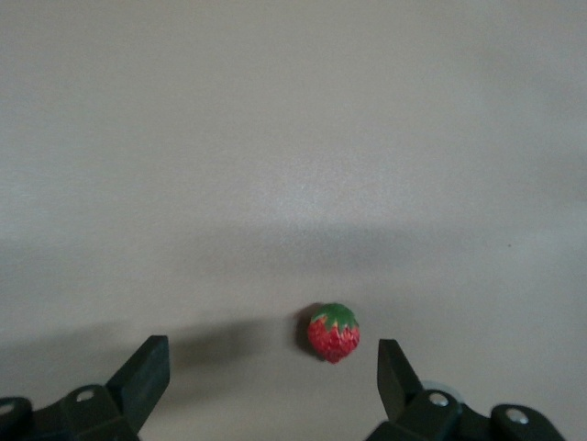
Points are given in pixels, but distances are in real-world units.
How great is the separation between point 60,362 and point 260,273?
112mm

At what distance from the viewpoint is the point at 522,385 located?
296 mm

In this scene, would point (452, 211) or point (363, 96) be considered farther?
point (452, 211)

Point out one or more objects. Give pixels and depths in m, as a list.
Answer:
- berry [335, 333]: 0.206 m

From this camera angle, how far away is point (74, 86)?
184mm

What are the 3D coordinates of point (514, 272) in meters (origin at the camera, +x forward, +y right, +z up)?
(0.296, 0.183, -0.040)

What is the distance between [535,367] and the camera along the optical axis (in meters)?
0.30

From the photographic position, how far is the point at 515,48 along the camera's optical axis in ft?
0.99

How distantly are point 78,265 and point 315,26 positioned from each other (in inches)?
8.07

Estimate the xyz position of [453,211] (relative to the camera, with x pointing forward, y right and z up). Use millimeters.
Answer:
(273, 121, 10)

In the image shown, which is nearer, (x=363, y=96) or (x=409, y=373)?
(x=409, y=373)

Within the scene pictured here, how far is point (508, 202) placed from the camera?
29.5 cm

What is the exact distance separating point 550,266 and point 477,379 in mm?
123

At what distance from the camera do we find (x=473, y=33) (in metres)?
0.28

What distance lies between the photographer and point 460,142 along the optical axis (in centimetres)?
27.8

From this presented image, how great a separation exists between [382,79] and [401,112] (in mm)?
27

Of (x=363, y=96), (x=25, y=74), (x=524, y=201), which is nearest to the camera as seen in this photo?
(x=25, y=74)

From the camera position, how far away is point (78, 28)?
18.5cm
